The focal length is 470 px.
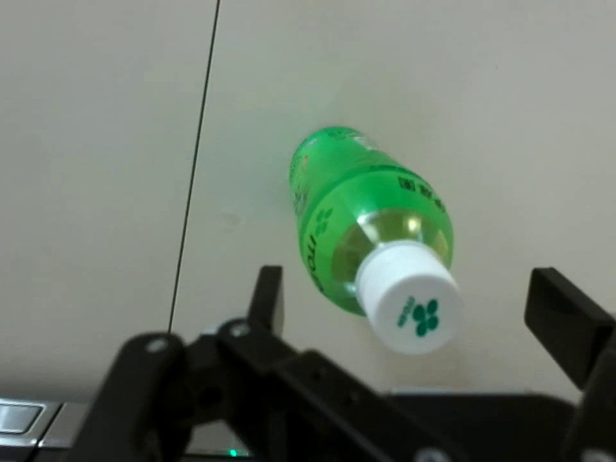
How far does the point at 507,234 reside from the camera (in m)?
0.373

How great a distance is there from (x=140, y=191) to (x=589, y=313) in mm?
297

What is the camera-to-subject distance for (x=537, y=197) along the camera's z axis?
36.4 centimetres

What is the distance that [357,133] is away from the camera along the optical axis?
32.1 cm

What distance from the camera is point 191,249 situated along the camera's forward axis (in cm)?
36.0

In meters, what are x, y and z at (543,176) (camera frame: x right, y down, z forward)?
(0.182, -0.042, 0.359)

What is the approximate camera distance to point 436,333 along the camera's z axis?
0.167m

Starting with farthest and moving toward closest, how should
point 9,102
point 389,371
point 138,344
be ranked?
point 389,371 → point 9,102 → point 138,344

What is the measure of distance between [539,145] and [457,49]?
9.7cm

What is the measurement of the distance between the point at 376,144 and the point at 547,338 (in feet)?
0.721

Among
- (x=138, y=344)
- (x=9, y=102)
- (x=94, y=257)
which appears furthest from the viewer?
(x=94, y=257)

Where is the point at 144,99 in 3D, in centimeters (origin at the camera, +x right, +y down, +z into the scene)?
(-11.0, -8.9, 32.2)

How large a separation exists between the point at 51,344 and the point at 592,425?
0.396 meters

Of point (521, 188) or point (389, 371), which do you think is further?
point (389, 371)

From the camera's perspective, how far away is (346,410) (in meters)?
0.082

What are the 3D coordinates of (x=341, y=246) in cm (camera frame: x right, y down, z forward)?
(1.3, 0.6, 18.9)

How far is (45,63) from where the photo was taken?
31.1 centimetres

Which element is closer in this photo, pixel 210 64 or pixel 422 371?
pixel 210 64

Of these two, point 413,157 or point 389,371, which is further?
point 389,371

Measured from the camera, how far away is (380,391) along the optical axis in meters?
0.414

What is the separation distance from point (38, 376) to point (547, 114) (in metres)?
0.446

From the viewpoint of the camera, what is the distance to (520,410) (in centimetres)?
9.0

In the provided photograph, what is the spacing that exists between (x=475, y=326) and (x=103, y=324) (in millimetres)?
306
